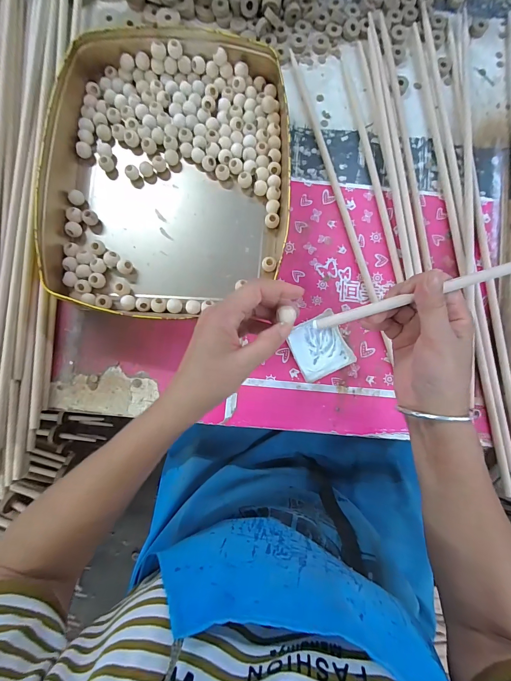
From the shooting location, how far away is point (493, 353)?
410 mm

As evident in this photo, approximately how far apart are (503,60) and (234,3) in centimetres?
42.3

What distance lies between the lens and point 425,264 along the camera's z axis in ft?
1.38

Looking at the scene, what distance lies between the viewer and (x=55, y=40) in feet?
1.42

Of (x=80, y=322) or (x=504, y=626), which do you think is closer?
(x=504, y=626)

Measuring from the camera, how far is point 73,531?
0.26 meters

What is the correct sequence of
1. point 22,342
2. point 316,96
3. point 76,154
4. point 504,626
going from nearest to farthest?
point 504,626, point 22,342, point 76,154, point 316,96

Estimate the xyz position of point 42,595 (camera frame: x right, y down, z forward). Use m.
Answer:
(-0.168, 0.201, 0.239)

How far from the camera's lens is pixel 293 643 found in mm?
205

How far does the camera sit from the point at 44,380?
380 mm

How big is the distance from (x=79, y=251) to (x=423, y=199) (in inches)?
19.03

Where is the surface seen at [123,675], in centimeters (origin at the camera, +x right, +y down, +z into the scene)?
(-7.7, 19.6, 17.7)

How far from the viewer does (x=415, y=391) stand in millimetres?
280

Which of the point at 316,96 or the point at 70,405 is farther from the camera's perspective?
the point at 316,96

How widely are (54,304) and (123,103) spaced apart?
11.35 inches

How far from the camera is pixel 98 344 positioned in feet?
1.29

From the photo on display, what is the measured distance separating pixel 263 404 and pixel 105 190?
36.5cm

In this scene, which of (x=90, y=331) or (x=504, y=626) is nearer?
(x=504, y=626)

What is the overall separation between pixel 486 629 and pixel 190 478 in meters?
0.34

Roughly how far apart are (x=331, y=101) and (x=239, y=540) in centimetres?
58.8

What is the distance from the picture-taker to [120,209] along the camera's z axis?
41.5cm

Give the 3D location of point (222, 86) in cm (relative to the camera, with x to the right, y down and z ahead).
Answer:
(-4.6, -35.5, 42.3)

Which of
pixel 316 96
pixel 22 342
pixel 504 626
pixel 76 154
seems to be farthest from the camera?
pixel 316 96
